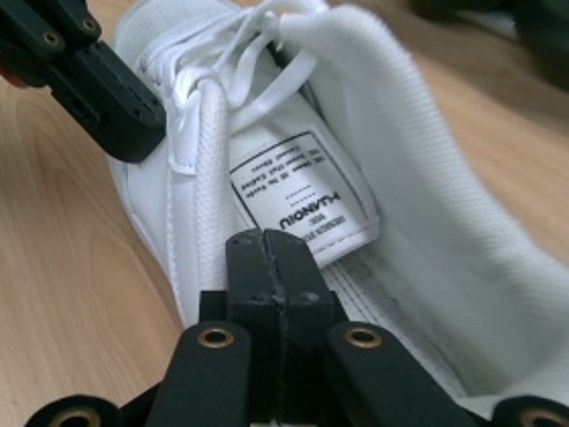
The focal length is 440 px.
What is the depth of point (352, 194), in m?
0.143
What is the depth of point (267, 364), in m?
0.080
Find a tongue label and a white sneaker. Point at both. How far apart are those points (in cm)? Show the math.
Tongue label: pixel (295, 192), depth ~ 14.2 cm
White sneaker: pixel (307, 149), depth ~ 14.8 cm
Offset across the image ~ 1.6 cm
Depth offset = 14.8 - 14.2 = 0.6 cm
Straight-line distance = sqrt(offset across the image**2 + depth offset**2) = sqrt(1.6**2 + 0.6**2) = 1.7 cm
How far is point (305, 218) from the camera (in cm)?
13.9
